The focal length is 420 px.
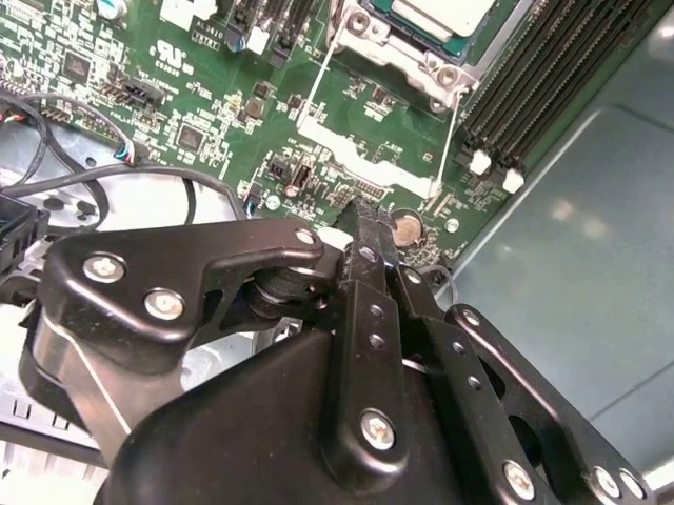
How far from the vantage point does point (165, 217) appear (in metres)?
0.253

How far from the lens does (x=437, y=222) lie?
0.236 m

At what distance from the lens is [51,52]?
19.0 centimetres

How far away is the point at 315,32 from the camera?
7.24 inches

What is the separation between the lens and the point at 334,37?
18.4 centimetres

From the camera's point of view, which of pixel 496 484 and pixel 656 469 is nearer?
pixel 496 484

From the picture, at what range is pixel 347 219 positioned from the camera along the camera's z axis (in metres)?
0.155

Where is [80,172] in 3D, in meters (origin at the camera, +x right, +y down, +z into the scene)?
(-0.127, -0.039, 0.206)

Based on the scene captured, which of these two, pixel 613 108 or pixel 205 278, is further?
pixel 613 108

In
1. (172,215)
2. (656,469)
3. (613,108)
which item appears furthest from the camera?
(172,215)

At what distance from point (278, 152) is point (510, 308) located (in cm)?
13.7

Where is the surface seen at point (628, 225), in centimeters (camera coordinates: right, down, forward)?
(10.9, -0.9, 15.4)

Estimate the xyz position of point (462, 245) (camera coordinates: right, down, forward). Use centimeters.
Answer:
(7.5, -0.3, 24.4)

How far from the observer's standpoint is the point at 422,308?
112 millimetres

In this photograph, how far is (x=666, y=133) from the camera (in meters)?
0.155

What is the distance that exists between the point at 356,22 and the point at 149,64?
0.320ft

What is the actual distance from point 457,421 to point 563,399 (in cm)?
4.3

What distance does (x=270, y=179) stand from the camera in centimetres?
22.4

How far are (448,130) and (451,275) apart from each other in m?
0.078

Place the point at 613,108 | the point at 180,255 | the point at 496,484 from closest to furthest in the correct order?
the point at 496,484 < the point at 180,255 < the point at 613,108

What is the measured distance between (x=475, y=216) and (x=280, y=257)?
160mm

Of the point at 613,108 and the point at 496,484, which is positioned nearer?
the point at 496,484
